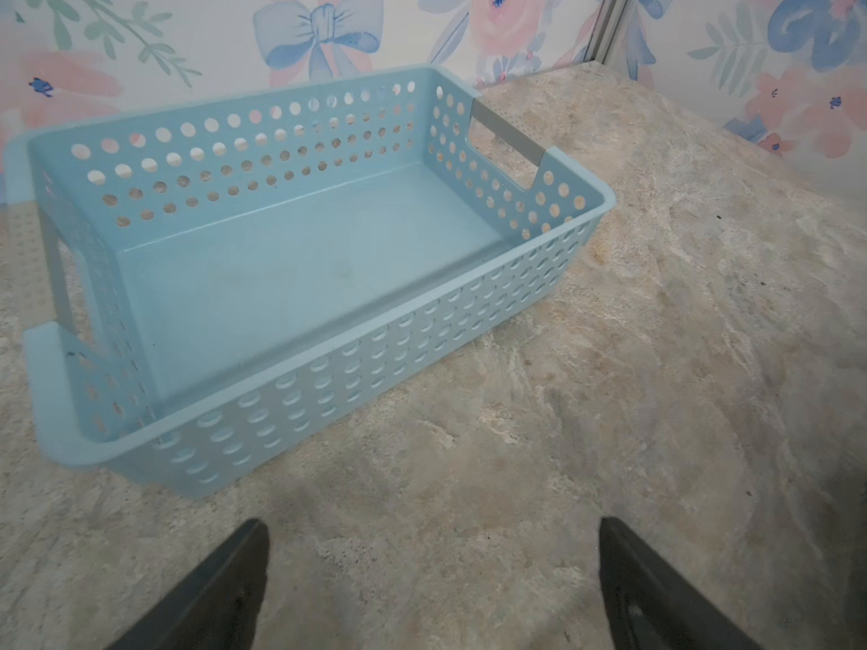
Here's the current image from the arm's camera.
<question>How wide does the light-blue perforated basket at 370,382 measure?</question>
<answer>around 0.288 m</answer>
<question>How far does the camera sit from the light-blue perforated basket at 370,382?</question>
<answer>around 0.210 m</answer>
